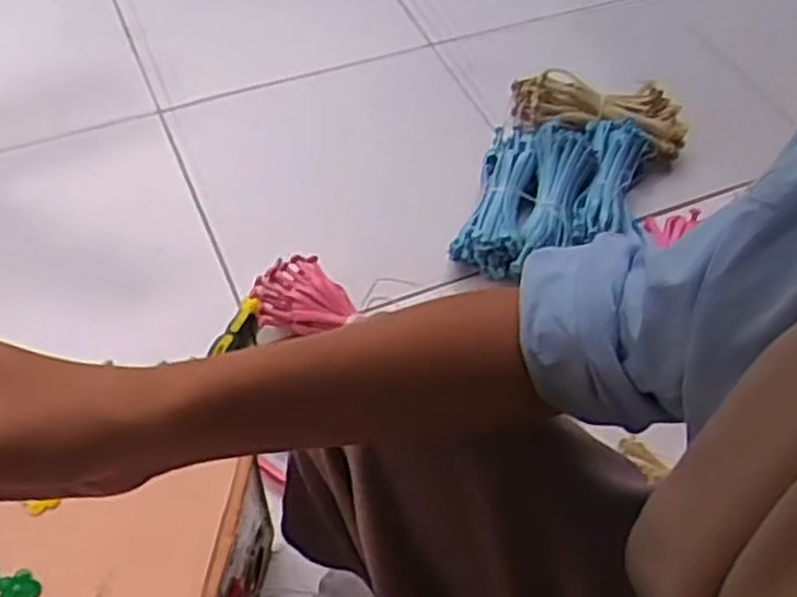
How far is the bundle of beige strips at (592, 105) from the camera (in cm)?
104.7
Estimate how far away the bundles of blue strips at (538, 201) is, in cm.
95.6
